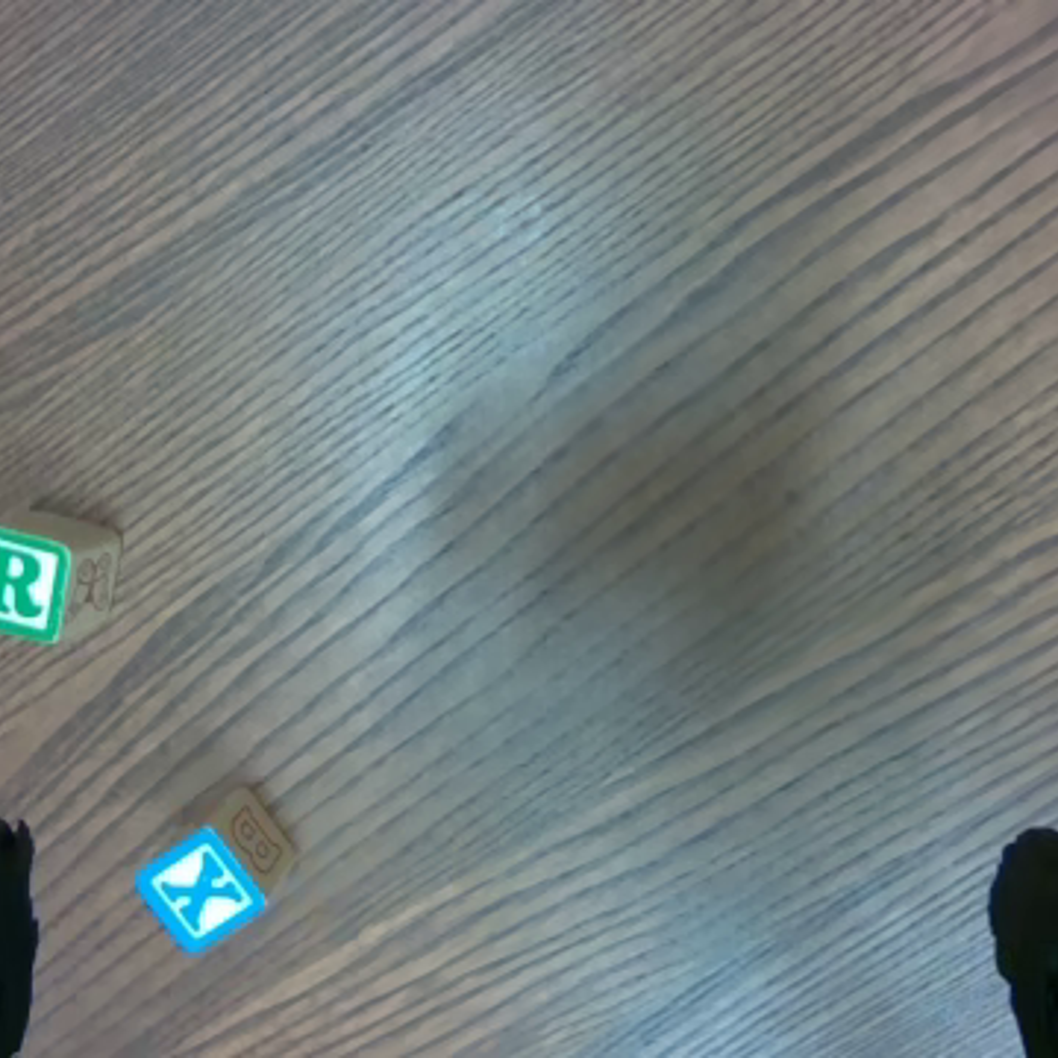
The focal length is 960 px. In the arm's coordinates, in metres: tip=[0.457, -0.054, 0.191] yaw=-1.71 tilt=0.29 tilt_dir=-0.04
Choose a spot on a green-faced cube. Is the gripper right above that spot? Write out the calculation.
Green-faced cube: at (39, 556)
Spot straight below the gripper: (561, 551)
Gap right in the image ≈ -0.146 m
Gap up in the image ≈ 0.002 m
Image right, in the arm's axes = (cos(yaw), sin(yaw)) = (cos(-1.71), sin(-1.71)) = (-0.139, -0.990)
Image up, in the arm's axes = (-sin(yaw), cos(yaw)) = (0.990, -0.139)
Move = gap right × image right + gap up × image up = -0.146 × (-0.139, -0.990) + 0.002 × (0.990, -0.139) = (0.022, 0.144) m
New position = tip + move = (0.457, -0.054) + (0.022, 0.144) = (0.479, 0.090) m
Distance to move = √(0.022² + 0.144²) = 0.146 m
Lined up (within 0.02 m)? 0.146 ≥ 0.02, so no
